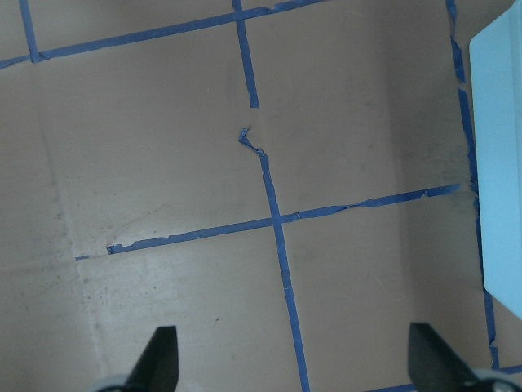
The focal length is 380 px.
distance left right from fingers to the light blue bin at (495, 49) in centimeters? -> right: 22.5 centimeters
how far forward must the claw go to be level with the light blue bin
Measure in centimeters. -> roughly 24.0 centimeters
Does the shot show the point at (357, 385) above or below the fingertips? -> below
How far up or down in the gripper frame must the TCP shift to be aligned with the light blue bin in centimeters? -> up: 18.7 centimeters
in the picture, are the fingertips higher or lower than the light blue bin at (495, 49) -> lower
